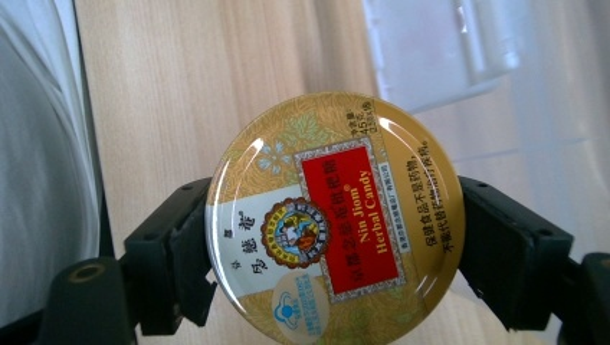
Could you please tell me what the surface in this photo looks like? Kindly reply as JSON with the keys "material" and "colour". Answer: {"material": "wood or wood-look", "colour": "light brown"}
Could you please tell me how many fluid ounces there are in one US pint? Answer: There are 16 US fluid ounces in one US pint.
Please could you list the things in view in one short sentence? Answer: I can see a round gold tin of herbal candy, black gripper fingers, some clear plastic, a pale grey item at the left and a light wooden surface.
Can you tell how far the surface at [472, 43] is from the camera (centimetres)? No need to be exact. Just the number. Answer: 12
I'm wondering how far the surface at [577, 204] is from the round candy tin near [334, 219]. Report lengths in centimetres. No need to be exact. Just the number. Answer: 24
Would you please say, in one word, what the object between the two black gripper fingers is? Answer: Tin
What's the camera depth reading for the round candy tin near [334, 219] (centimetres)? No need to be exact. Just the number. Answer: 8
depth from camera for the surface at [284, 109]
Report lengths in centimetres. No need to be exact. Just the number. Answer: 8
